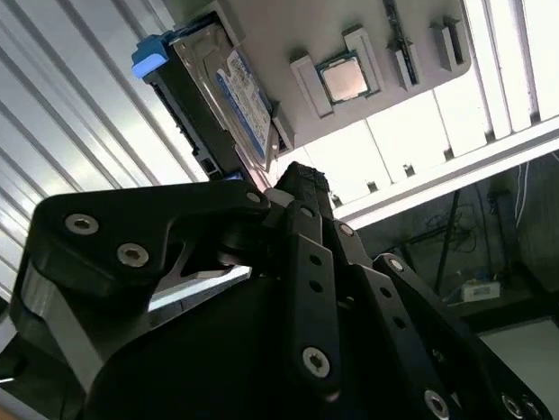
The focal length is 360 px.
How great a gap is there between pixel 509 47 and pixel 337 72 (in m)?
0.15

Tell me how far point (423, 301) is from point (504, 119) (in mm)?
300

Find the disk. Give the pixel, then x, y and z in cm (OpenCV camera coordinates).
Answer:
(229, 105), at (-2.8, -5.9, 20.1)

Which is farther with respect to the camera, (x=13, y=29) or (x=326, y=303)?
(x=13, y=29)

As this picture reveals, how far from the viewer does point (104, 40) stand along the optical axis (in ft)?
0.99

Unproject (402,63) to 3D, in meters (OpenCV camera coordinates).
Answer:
(0.096, -0.114, 0.276)

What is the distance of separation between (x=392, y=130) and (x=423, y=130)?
0.096ft

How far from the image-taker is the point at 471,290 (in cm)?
151.1

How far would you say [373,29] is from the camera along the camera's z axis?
28.3cm

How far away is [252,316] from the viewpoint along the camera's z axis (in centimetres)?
7.8

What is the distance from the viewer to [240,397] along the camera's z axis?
61 millimetres

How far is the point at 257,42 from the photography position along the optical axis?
29.0 centimetres

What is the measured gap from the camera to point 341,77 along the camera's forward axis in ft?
0.97

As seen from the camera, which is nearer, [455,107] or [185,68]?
[185,68]

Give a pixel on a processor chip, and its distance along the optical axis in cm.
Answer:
[343, 78], 29.6 cm

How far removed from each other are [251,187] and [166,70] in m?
0.09

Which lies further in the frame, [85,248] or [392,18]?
[392,18]

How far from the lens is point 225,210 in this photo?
0.333 ft

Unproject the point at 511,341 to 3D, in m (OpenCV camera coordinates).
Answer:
(0.810, 0.457, 1.235)
